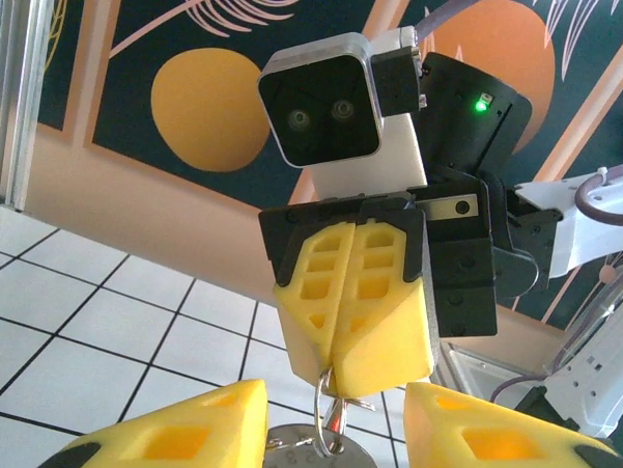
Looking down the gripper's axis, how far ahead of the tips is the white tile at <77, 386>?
0.219 m in the pointing direction.
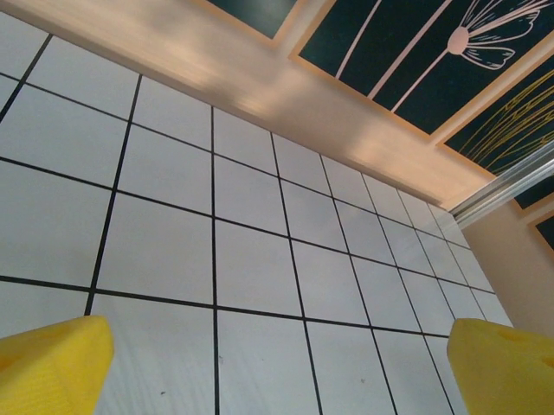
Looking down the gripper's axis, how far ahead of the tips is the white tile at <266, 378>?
0.126 m in the pointing direction.
